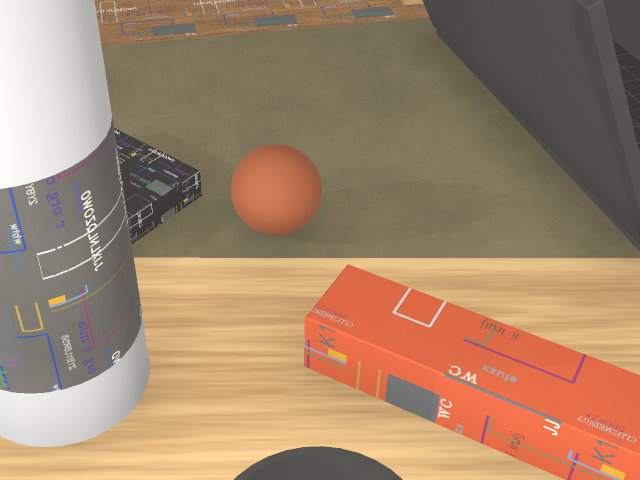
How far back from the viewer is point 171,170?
0.561m

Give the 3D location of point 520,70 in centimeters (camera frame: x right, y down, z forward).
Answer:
(12.9, -10.9, 56.7)

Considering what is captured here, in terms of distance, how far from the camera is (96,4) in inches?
99.08

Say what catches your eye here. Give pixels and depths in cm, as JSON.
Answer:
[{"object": "ball", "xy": [276, 189], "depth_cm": 51.1}]

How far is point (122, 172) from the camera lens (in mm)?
558

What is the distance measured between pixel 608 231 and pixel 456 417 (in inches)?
7.83

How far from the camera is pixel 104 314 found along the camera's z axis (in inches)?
15.36

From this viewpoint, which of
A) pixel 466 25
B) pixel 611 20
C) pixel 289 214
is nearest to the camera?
pixel 289 214

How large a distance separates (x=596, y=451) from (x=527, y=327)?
0.109 m

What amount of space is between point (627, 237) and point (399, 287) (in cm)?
17.8

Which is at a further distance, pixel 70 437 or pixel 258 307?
pixel 258 307

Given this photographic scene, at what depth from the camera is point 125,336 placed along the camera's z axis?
0.412 metres

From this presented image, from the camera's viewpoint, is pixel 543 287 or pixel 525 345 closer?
pixel 525 345

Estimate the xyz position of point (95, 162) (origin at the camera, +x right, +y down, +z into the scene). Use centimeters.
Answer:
(-8.9, -3.1, 34.8)

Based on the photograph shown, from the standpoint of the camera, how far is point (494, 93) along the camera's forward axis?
67.7cm

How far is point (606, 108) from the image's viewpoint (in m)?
0.450

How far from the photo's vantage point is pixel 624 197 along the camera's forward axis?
511 millimetres

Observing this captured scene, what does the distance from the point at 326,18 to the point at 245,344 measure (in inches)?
83.51
